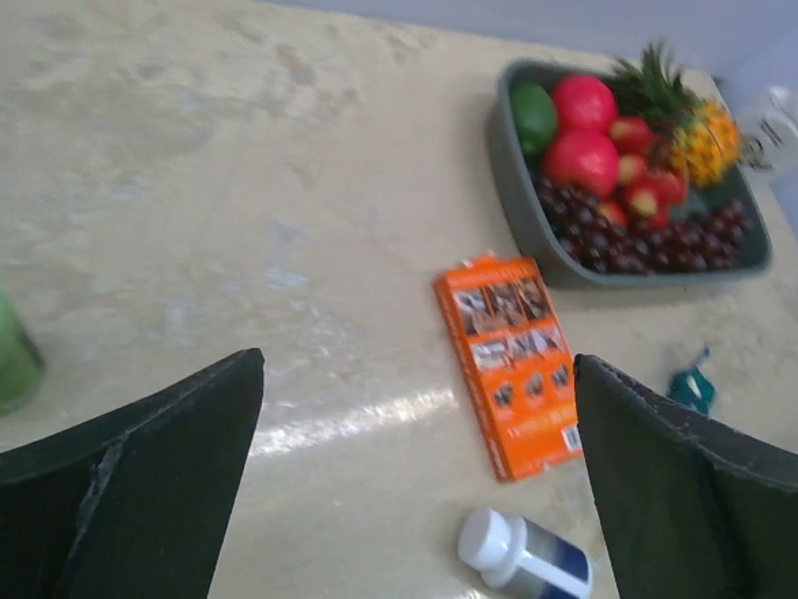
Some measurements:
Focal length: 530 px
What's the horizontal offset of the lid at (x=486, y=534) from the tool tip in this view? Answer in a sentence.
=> Compared with the fingertips, the lid at (x=486, y=534) sits off to the side by 3.6 cm to the right.
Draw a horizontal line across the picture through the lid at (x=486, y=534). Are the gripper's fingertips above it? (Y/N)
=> Y.
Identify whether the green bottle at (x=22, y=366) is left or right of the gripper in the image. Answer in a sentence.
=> Relative to the end effector, the green bottle at (x=22, y=366) falls on the left.
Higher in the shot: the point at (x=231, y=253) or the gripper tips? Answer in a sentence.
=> In the shot, the point at (x=231, y=253) appears higher than the gripper tips.
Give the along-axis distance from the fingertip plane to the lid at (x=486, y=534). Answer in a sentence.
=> Ignoring sideways offset, the lid at (x=486, y=534) is ahead of the fingertips along the gripper's axis by 2.6 cm.
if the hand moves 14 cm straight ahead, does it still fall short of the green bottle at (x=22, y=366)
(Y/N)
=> N.
